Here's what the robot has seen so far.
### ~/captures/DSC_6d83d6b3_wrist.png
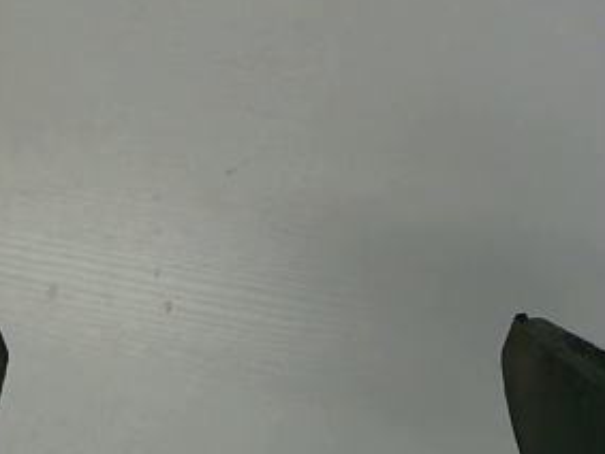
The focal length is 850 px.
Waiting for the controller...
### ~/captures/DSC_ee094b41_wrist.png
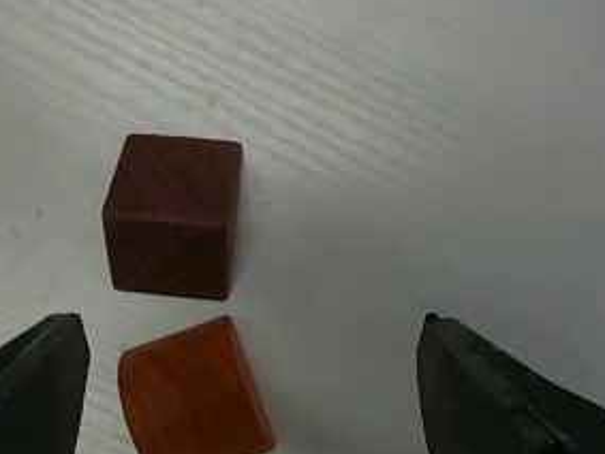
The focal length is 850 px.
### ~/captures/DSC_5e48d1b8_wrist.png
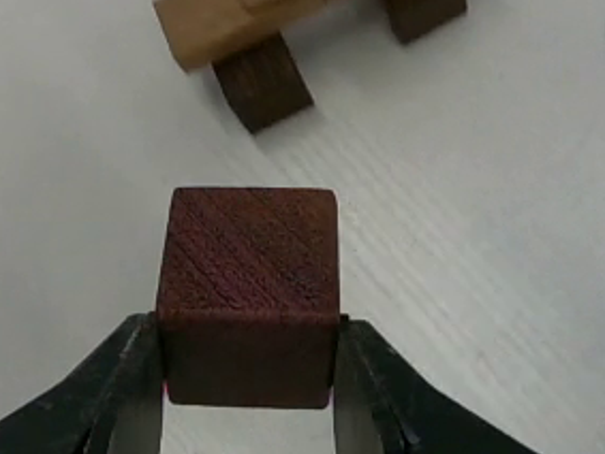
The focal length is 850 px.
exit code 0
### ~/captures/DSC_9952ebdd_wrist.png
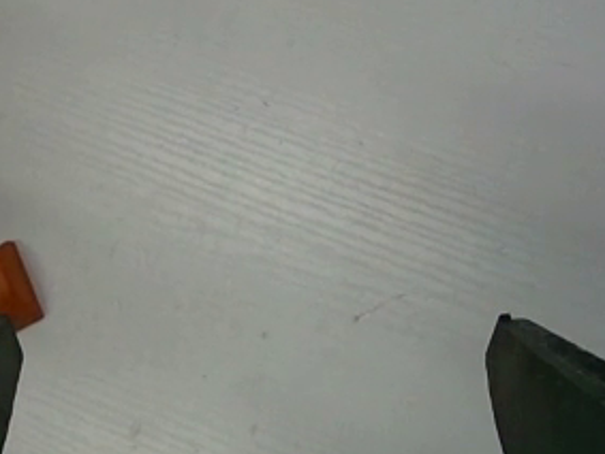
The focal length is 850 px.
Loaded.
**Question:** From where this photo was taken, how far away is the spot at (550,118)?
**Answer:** 31.0 cm

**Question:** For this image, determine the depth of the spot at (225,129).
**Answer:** 33.3 cm

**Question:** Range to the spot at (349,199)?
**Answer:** 32.0 cm

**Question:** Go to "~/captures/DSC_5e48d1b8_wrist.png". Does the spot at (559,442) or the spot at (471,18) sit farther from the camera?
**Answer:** the spot at (471,18)

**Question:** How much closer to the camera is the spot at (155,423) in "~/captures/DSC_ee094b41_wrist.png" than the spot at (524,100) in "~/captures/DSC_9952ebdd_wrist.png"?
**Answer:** 11.6 cm

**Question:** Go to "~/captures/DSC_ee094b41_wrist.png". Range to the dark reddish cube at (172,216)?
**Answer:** 19.2 cm

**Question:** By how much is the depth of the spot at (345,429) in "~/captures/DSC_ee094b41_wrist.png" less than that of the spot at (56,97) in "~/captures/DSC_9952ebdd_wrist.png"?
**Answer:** 13.6 cm

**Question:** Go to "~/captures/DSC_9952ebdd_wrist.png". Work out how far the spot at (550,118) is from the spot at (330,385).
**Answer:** 12.6 cm

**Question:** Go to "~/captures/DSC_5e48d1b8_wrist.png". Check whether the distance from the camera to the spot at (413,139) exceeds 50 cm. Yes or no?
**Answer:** no

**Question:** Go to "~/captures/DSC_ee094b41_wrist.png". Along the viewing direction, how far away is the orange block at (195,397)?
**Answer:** 19.8 cm

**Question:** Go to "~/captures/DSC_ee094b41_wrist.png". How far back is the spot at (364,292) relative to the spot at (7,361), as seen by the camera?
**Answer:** 9.8 cm

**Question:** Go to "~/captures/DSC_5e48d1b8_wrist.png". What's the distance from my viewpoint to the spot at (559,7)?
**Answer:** 33.6 cm

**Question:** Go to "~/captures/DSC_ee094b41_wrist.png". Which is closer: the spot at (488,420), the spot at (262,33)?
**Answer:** the spot at (488,420)

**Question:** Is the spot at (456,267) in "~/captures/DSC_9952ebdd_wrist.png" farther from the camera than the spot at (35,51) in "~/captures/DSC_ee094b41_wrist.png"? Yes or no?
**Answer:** yes

